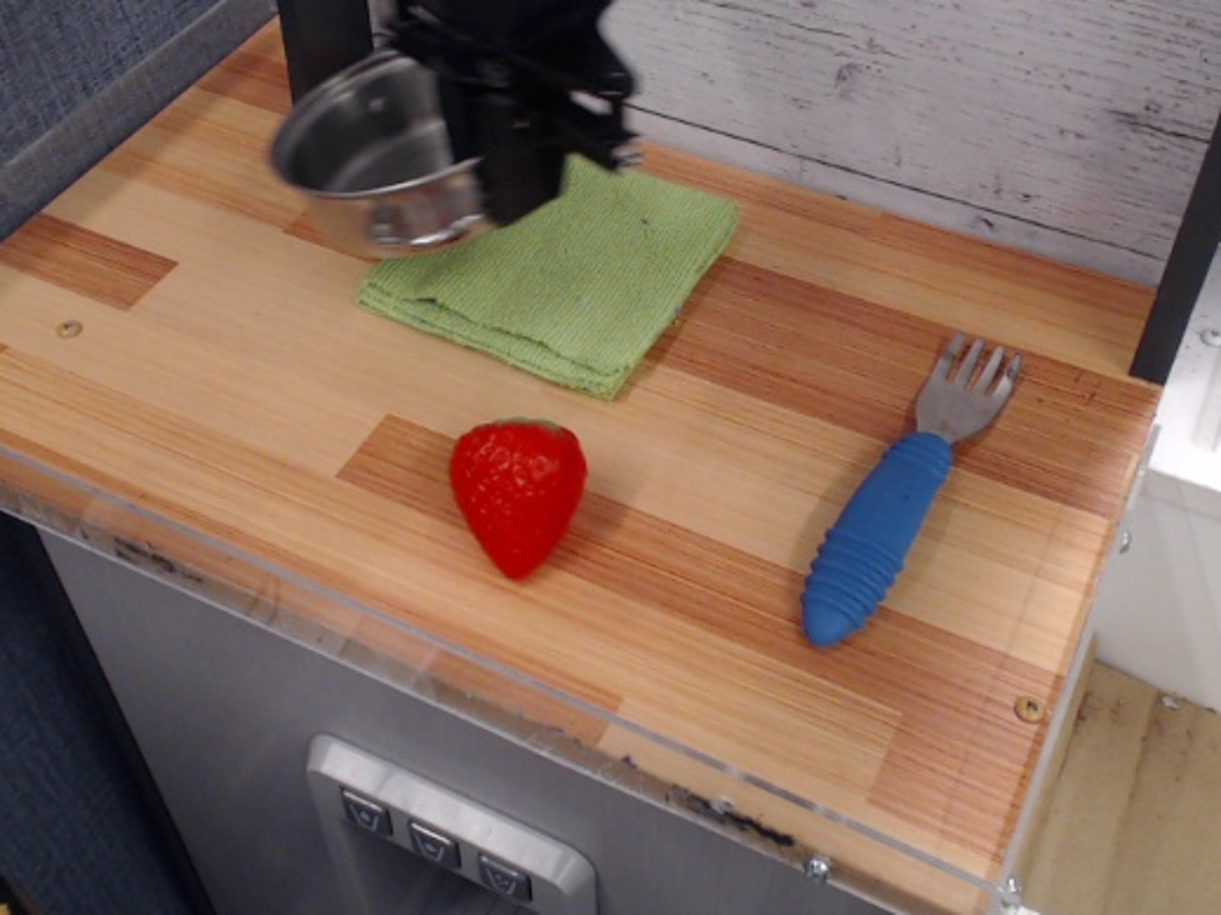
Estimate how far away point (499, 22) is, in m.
0.401
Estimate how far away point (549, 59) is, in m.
0.400
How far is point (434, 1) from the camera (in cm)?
42.4
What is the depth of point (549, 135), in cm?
42.1
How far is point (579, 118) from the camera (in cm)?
41.1
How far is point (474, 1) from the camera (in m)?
0.404
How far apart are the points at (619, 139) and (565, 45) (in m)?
0.031
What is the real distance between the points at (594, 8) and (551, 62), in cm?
3.2
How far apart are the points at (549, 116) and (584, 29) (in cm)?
2.7
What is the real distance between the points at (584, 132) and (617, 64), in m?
0.022
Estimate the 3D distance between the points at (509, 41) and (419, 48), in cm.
5.4
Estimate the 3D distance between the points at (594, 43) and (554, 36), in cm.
1.2
